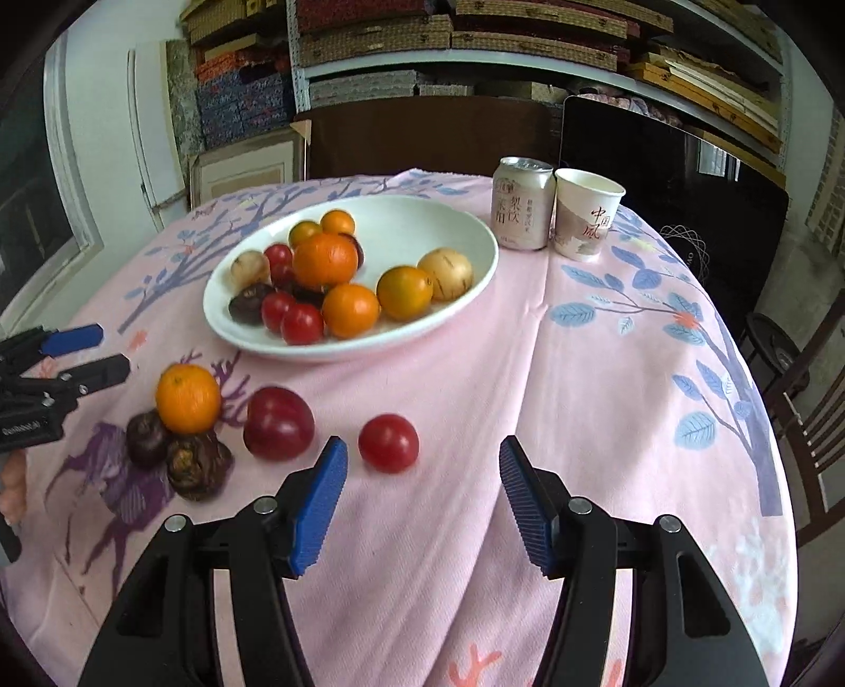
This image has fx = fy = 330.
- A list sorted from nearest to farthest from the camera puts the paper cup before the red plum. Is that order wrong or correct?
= wrong
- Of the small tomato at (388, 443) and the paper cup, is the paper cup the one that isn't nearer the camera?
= yes
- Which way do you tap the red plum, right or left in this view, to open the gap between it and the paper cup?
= left
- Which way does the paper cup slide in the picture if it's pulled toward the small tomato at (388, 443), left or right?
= left
